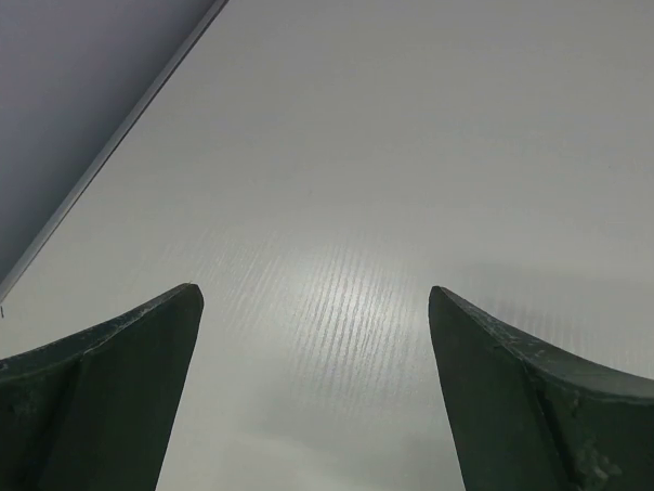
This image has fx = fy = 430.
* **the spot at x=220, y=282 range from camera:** 264 mm.
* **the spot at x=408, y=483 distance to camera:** 195 mm.
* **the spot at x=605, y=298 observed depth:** 227 mm.
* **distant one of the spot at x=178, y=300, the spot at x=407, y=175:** The spot at x=407, y=175.
